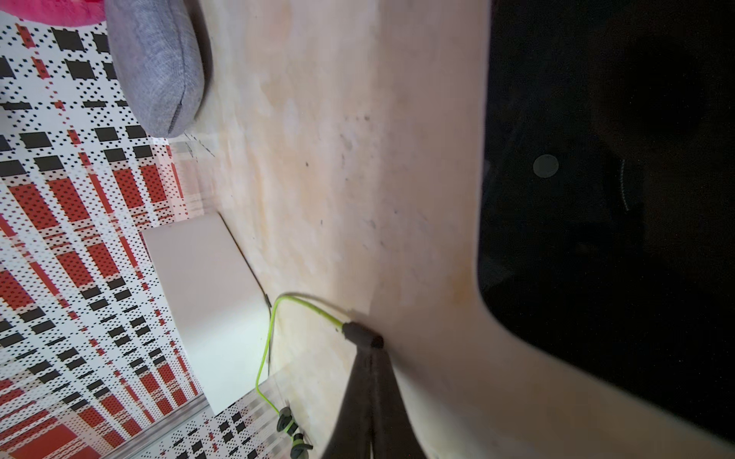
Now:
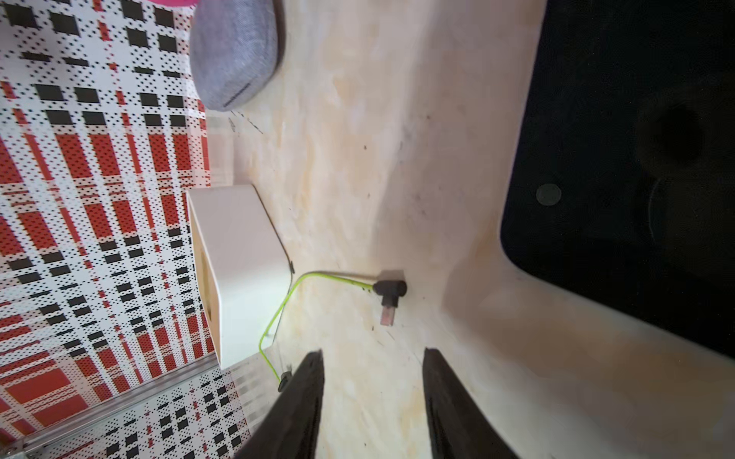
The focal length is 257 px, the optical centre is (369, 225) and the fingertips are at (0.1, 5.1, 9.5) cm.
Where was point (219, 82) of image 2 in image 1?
[146, 107]
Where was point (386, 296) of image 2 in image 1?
[360, 353]
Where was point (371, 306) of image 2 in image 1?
[347, 350]
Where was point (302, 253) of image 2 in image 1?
[274, 286]
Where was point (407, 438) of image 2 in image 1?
out of view
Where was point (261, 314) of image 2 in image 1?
[245, 354]
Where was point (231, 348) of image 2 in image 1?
[218, 393]
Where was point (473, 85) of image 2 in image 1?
[413, 64]
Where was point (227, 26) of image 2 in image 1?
[134, 40]
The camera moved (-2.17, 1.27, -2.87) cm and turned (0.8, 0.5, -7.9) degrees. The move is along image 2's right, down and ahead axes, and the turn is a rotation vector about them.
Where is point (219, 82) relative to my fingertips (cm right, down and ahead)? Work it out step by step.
In image 1: (146, 107)
Lens distortion: small
Corrected for the turn = (146, 107) rotated by (-0.8, -0.5, 7.9) degrees = (162, 81)
Disparity in x = 162 − 219 = -57 px
Pixels from centre = 162 − 369 = -207 px
Depth = (focal length × move right − pixels from centre × move ahead) / disparity = (257 × (-2.17) − (-207) × (-2.87)) / (-57) = (-557.69 − 594.09) / (-57) = -1151.78 / (-57) = 20.2 cm
Right of the camera ≈ -11.9 cm
Down from the camera ≈ -10.5 cm
From the fingertips = (right, down, depth) − fingertips = (-11.9, -10.5, 20.2) − (0.1, 5.1, 9.5) = (-12.0, -15.6, 10.7) cm
If I closed now, would that point be between the fingertips? no
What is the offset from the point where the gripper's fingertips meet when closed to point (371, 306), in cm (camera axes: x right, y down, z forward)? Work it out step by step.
In image 1: (347, 350)
Lens distortion: small
Corrected for the turn = (347, 350) rotated by (-0.8, -0.5, 7.9) degrees = (327, 350)
Disparity in x = 327 − 371 = -44 px
Pixels from centre = 327 − 369 = -42 px
Depth = (focal length × move right − pixels from centre × move ahead) / disparity = (257 × (-2.17) − (-42) × (-2.87)) / (-44) = (-557.69 − 120.54) / (-44) = -678.23 / (-44) = 15.4 cm
Right of the camera ≈ 0.1 cm
Down from the camera ≈ 4.5 cm
From the fingertips = (right, down, depth) − fingertips = (0.1, 4.5, 15.4) − (0.1, 5.1, 9.5) = (0.0, -0.6, 5.9) cm
If I closed now, would that point be between the fingertips? no
